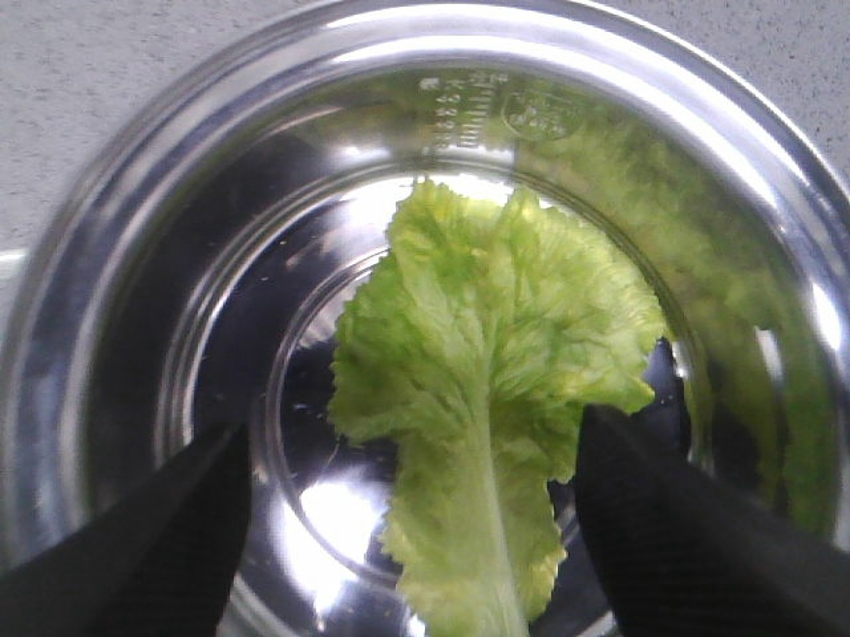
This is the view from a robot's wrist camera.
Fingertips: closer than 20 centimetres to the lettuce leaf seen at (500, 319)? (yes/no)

Yes

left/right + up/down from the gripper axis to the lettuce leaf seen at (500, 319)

3.5 centimetres right; 2.6 centimetres down

